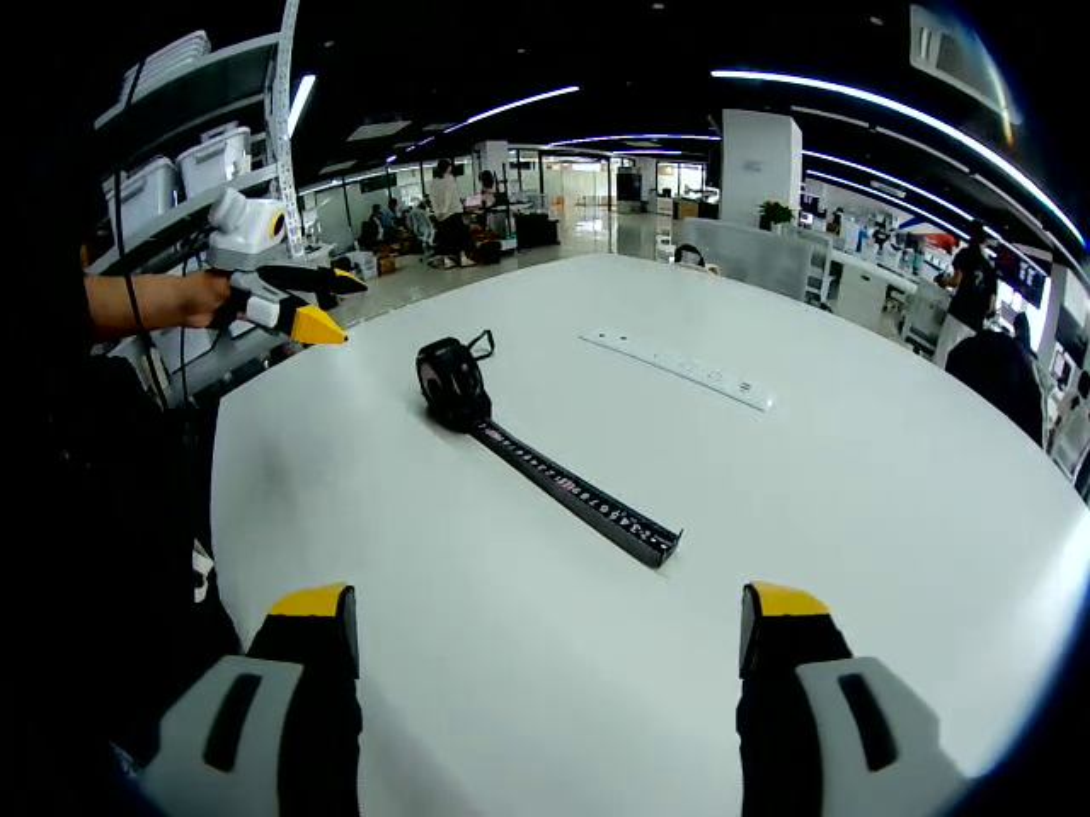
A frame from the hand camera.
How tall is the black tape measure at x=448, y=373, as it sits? about 7.9 cm
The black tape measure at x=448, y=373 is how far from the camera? about 34.0 cm
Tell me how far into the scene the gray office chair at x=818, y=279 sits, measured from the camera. about 204.6 cm
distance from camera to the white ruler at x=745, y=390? about 40.8 cm
